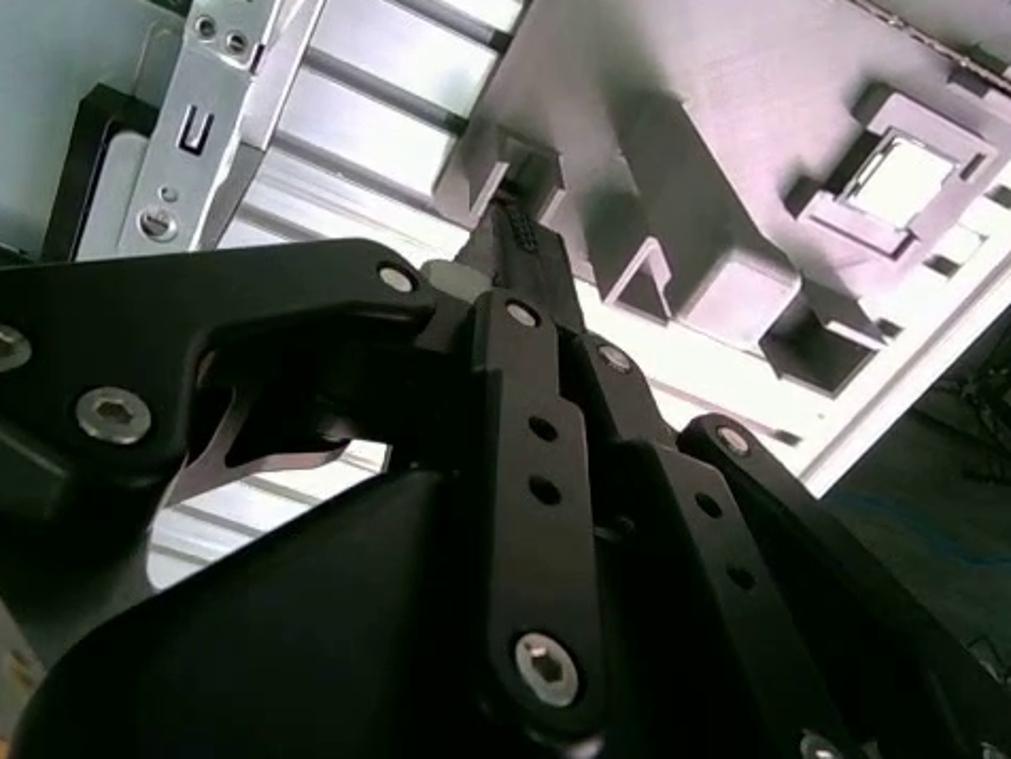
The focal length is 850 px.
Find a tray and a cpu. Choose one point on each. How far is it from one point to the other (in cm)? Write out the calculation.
Tray: pixel (729, 43), depth ≈ 34.0 cm
Cpu: pixel (893, 179), depth ≈ 35.7 cm
Difference across the image ≈ 9.2 cm
Depth difference = 35.7 - 34.0 = 1.7 cm
Total distance = √(difference across the image² + depth difference²) = √(9.2² + 1.7²) = 9.4 cm
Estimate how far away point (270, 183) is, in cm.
38.1
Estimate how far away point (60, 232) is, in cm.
20.3
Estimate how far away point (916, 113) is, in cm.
34.2
